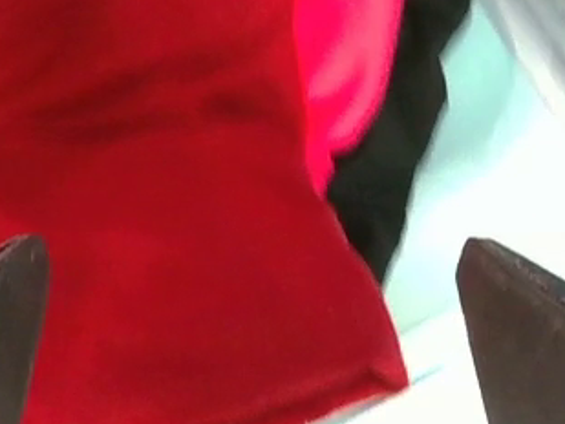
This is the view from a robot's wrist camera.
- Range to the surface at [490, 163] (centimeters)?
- 31.7 cm
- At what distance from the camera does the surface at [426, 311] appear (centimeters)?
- 32.0 cm
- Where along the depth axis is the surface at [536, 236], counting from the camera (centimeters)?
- 32.4 cm
